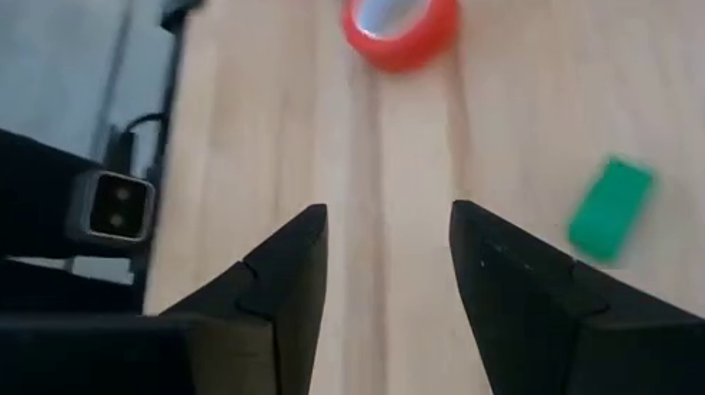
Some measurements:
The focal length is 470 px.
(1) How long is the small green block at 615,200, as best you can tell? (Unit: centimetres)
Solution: 3.7 cm
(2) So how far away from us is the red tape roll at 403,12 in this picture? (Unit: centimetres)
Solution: 25.0 cm
